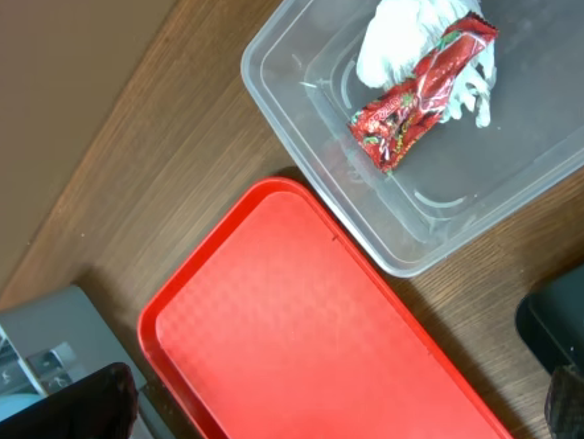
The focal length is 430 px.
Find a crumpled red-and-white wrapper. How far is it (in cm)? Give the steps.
Pixel: (418, 82)
Endpoints: (364, 151), (488, 24)
Size in pixels = √((488 - 364)² + (151 - 24)²) = 177 px
True size ≈ 13.0 cm
Distance from the camera = focal length · true size / size in pixels = 430 · 13.0 / 177 = 31.6 cm
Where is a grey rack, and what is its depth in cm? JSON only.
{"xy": [1, 355], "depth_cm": 56.3}
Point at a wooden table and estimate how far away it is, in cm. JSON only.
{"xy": [120, 163], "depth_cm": 48.7}
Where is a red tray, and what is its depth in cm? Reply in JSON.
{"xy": [305, 348], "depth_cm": 42.5}
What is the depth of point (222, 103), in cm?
41.8
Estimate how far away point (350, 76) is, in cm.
35.8
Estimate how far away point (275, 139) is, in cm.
40.2
